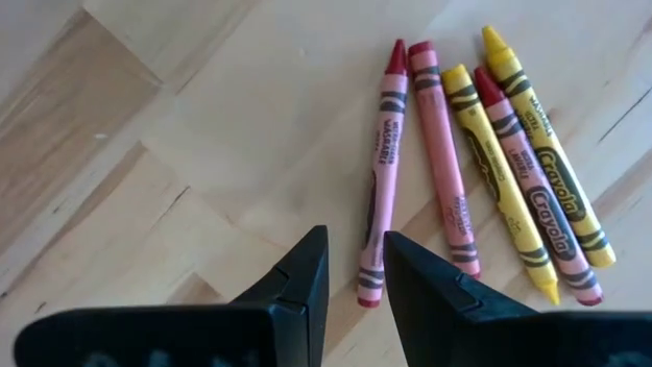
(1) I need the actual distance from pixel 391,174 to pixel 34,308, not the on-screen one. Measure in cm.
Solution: ~14.1 centimeters
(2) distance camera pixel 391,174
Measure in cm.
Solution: ~11.3 centimeters
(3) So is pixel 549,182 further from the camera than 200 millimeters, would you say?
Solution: no
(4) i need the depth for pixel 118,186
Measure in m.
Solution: ~0.123 meters
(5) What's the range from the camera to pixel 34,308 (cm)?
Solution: ~12.8 centimeters
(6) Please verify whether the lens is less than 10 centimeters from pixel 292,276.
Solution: yes
